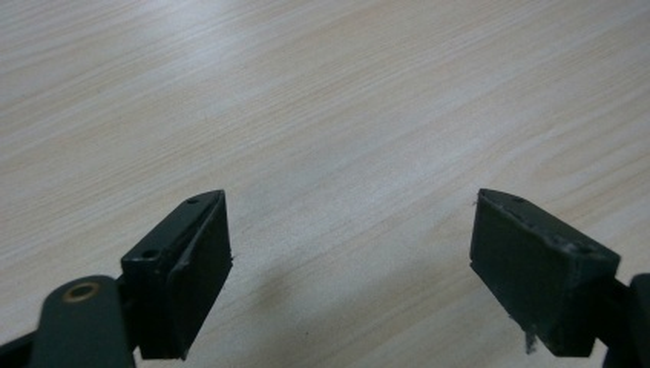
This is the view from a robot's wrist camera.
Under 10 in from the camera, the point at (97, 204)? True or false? True
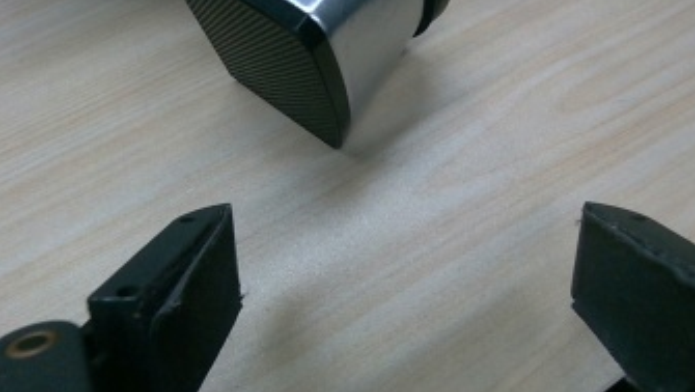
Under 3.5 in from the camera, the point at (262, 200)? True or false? False
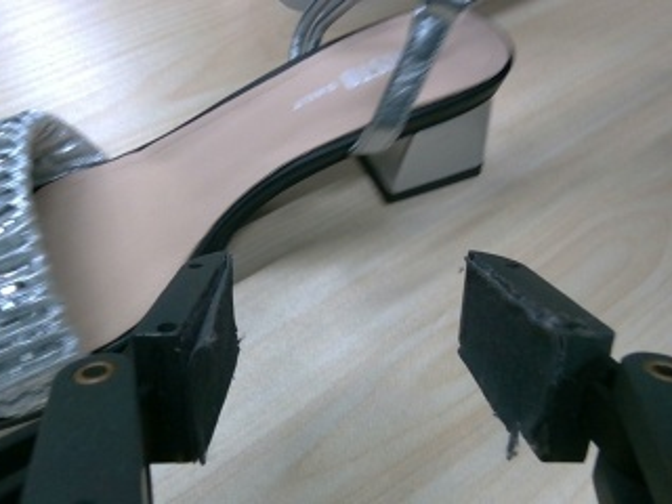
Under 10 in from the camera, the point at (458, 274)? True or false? True
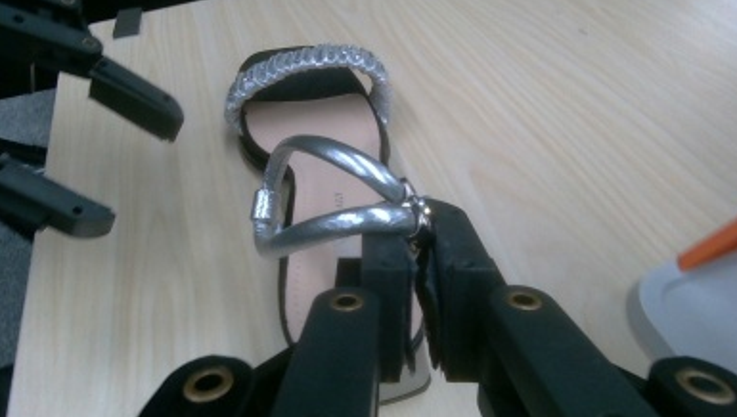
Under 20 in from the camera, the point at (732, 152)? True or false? True
